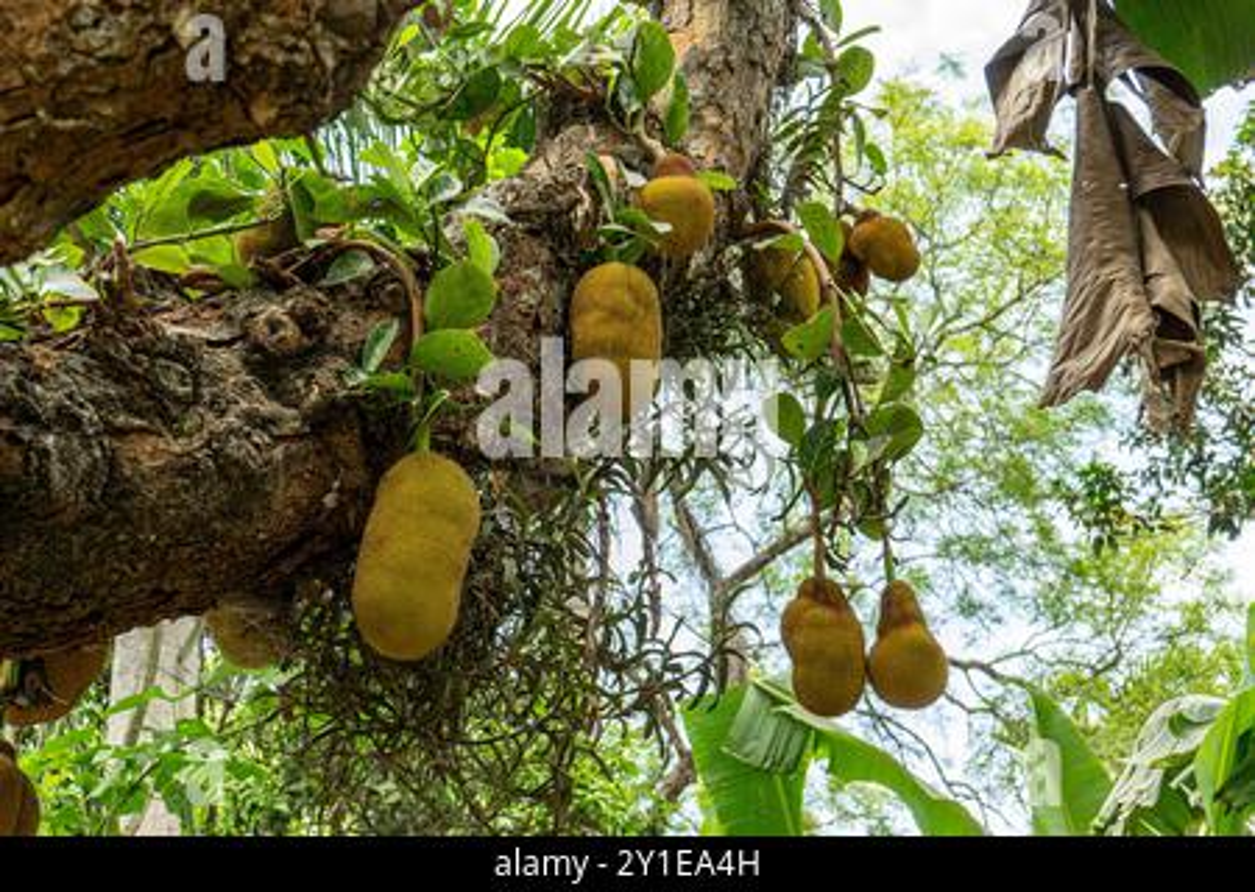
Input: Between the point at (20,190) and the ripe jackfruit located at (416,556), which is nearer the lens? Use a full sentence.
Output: In the depth comparison of the ripe jackfruit located at (416,556) and the point at (20,190), the closer one is the point at (20,190).
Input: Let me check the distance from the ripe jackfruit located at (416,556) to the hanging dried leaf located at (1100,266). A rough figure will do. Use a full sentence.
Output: Measured in 3D, the distance from the ripe jackfruit located at (416,556) to the hanging dried leaf located at (1100,266) is 1.9 m.
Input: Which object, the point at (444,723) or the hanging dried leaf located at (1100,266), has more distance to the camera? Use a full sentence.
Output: Between the point at (444,723) and the hanging dried leaf located at (1100,266), the greater distance from the camera belongs to the hanging dried leaf located at (1100,266).
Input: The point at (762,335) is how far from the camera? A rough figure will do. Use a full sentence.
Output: Measured from the camera, the point at (762,335) is 4.7 m away.
